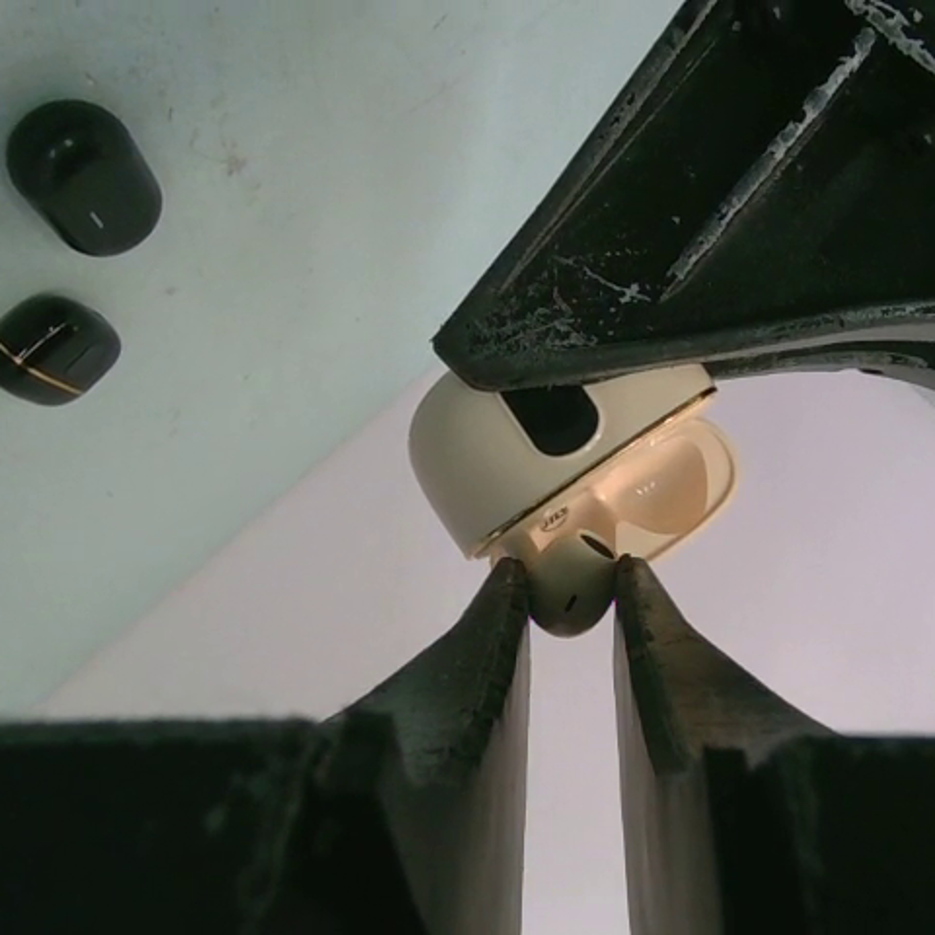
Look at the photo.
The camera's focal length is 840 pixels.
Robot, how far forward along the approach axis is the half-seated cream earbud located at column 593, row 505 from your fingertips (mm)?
9 mm
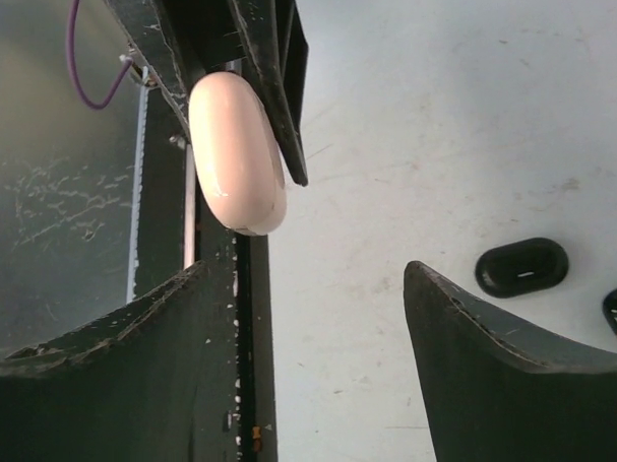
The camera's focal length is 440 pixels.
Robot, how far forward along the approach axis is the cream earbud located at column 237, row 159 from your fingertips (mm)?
14 mm
